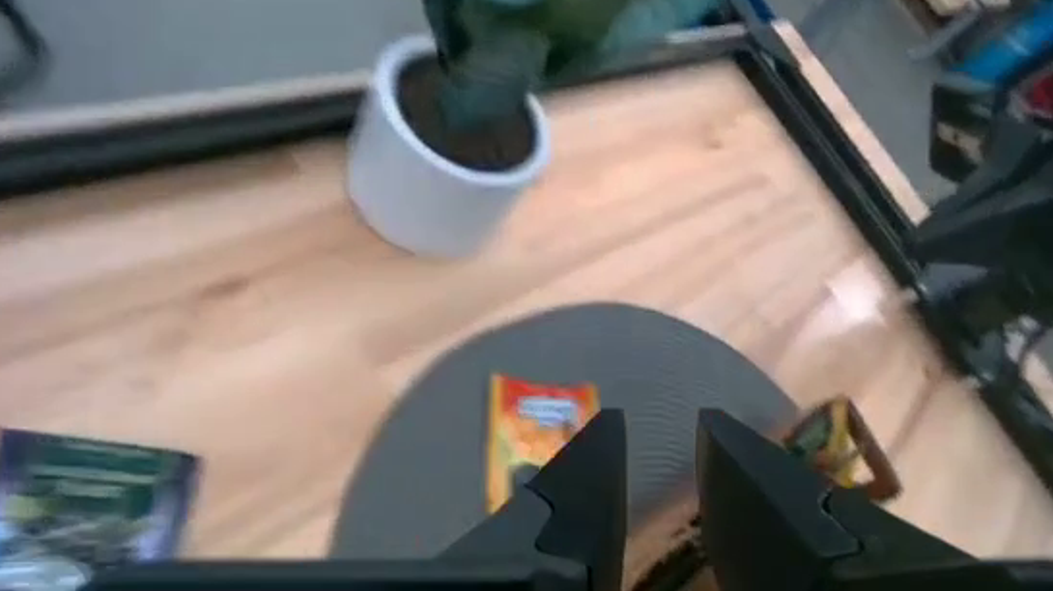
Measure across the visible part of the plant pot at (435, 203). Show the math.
Real span ≈ 8.9 cm
Edge pixels: (359, 110), (514, 201)
Span in pixels = √((514 - 359)² + (201 - 110)²) = 180 px
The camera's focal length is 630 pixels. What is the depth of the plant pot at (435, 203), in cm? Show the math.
Depth = focal length × real span / span in pixels = 630 × 8.9 / 180 = 31.1 cm
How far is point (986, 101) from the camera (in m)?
0.322
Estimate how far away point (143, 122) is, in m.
0.285
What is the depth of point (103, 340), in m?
0.257
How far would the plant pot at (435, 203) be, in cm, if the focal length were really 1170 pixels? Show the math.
Depth = focal length × real span / span in pixels = 1170 × 8.9 / 180 = 57.9 cm
